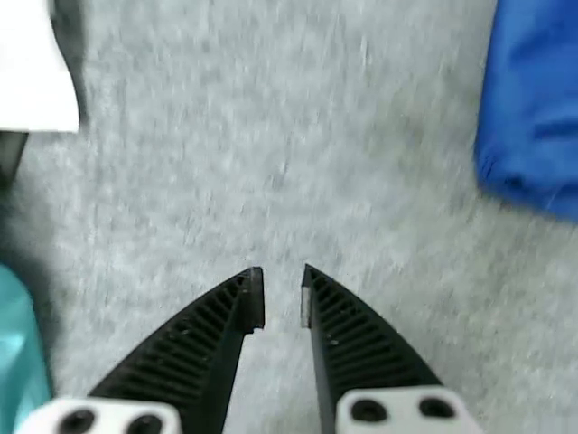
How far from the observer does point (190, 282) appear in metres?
0.222

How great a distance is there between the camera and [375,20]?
0.196 meters

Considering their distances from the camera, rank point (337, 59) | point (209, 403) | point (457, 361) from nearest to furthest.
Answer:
point (209, 403)
point (337, 59)
point (457, 361)

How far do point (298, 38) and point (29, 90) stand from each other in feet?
0.412

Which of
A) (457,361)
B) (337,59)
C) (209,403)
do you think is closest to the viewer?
(209,403)

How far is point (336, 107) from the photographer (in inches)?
8.03

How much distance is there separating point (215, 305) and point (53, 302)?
153 mm

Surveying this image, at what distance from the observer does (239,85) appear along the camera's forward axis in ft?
0.657

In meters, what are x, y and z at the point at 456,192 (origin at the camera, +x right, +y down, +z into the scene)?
(0.093, -0.011, 0.216)

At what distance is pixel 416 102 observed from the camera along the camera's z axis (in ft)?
0.672

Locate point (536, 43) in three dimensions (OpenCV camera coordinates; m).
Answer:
(0.114, -0.074, 0.181)

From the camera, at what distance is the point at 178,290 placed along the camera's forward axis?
8.78 inches

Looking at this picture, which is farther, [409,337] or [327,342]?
[409,337]

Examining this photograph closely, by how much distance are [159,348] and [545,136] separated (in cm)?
18.7

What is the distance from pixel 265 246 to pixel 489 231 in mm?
120

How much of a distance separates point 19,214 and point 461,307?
0.793ft

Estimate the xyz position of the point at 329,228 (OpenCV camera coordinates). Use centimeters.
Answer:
(2.7, 0.8, 21.8)

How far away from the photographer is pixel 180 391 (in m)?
0.080

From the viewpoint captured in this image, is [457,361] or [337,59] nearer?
[337,59]

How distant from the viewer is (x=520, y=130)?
18.3 centimetres

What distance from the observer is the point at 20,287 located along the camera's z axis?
8.02 inches

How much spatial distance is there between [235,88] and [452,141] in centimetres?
11.2

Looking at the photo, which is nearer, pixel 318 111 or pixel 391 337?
pixel 391 337
